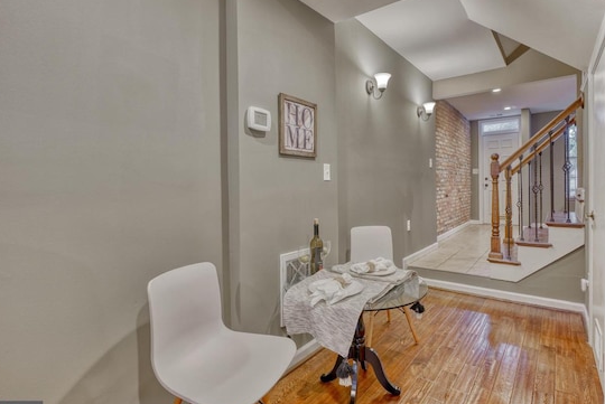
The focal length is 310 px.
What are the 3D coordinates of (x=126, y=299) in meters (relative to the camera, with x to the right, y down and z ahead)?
(-0.77, 0.43, 1.47)

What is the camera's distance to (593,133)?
2.10 metres

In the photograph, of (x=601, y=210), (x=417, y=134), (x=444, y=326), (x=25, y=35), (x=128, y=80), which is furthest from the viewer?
(x=417, y=134)

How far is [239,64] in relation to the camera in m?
1.78

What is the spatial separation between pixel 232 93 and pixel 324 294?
1229 millimetres

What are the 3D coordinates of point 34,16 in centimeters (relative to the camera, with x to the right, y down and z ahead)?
(-97, -68, 118)

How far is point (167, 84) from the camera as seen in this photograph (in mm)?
1571

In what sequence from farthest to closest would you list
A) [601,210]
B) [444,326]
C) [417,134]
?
[417,134] → [444,326] → [601,210]

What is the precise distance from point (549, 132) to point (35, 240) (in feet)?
14.0

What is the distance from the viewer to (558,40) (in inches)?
84.0

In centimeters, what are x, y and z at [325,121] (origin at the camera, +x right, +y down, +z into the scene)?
(18, -62, 237)

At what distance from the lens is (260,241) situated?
1947mm

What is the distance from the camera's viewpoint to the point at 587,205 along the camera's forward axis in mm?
2448

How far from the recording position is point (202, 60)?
67.9 inches

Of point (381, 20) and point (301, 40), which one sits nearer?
point (301, 40)

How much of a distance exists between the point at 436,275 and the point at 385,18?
2824mm

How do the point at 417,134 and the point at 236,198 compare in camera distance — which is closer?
the point at 236,198

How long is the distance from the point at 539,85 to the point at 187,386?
5.43 m

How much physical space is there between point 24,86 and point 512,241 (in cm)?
446

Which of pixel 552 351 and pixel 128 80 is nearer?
pixel 128 80

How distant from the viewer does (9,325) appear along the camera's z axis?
1183 mm

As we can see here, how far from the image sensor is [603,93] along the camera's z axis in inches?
62.9

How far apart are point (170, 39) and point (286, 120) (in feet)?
2.51
